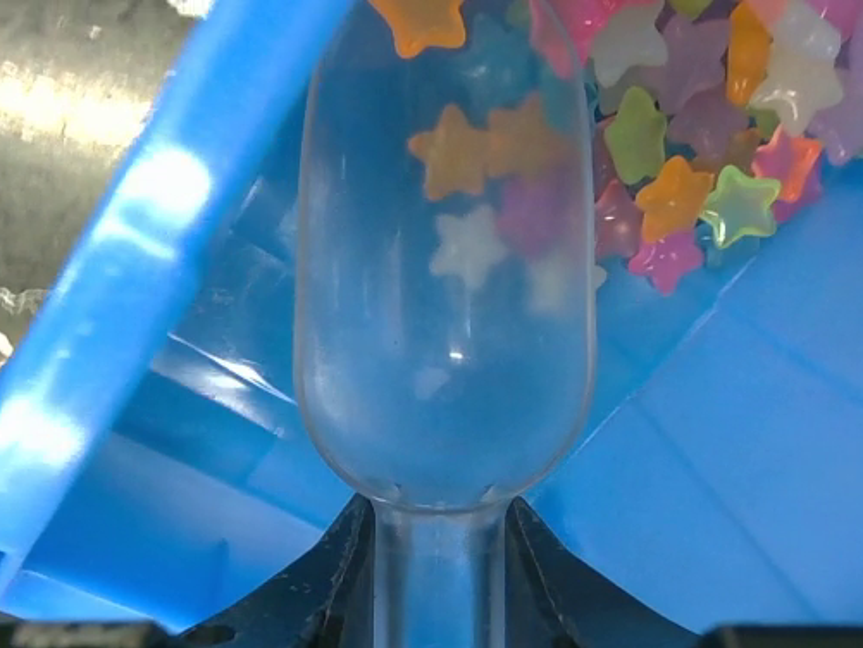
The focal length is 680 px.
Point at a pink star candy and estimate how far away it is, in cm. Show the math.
Pixel: (674, 257)
Endpoints: (648, 277), (693, 235)
Apparent size = sqrt((693 - 648)^2 + (277 - 235)^2) = 62 px
Physical size: about 1.7 cm
Depth = focal length * physical size / apparent size = 680 * 1.7 / 62 = 18.6 cm
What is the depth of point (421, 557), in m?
0.121
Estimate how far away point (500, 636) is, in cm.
12.7
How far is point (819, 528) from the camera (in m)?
0.158
